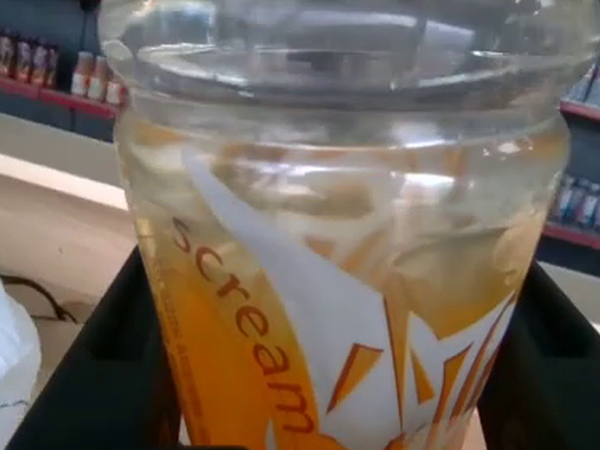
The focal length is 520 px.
Prompt: distance the surface at <134, 377> and the surface at <31, 225>
Response: 22.9 inches

Prompt: What's nearer the camera in this picture, the surface at <31, 225> or the surface at <345, 441>?
Response: The surface at <345, 441>

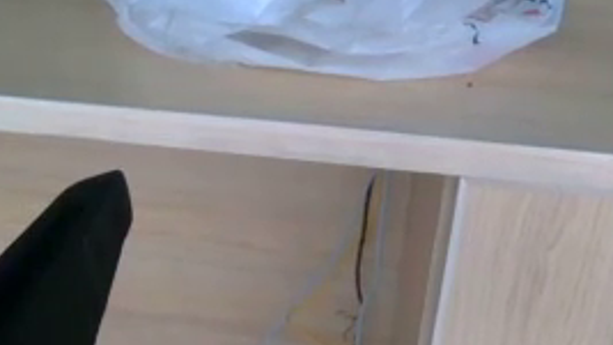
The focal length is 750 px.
Prompt: distance the surface at <386, 210> and the surface at <267, 113>
Response: 23.7 inches

Prompt: What's nearer the camera in this picture, the surface at <588, 203> or the surface at <187, 251>?
Response: The surface at <588, 203>

